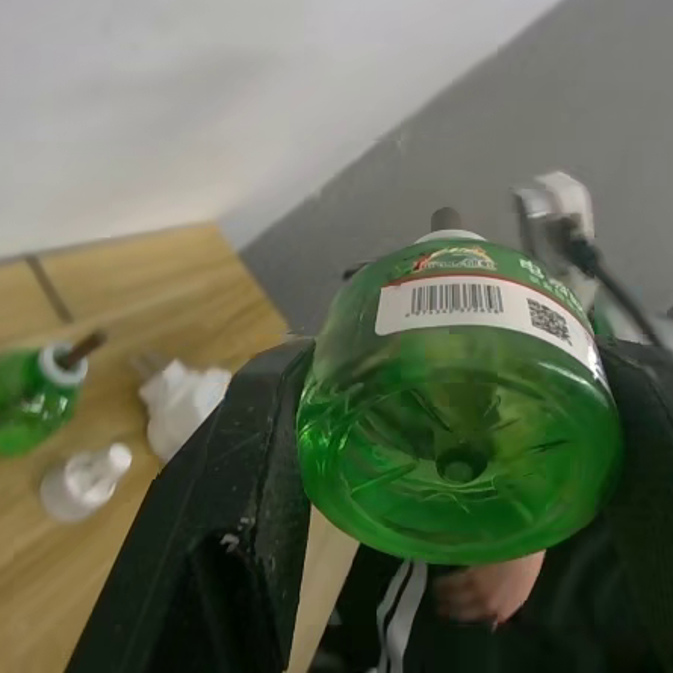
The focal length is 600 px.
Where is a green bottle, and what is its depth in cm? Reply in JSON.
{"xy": [460, 401], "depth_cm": 7.3}
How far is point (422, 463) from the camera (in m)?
0.08
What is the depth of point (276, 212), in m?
0.75
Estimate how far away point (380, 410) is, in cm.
7.5
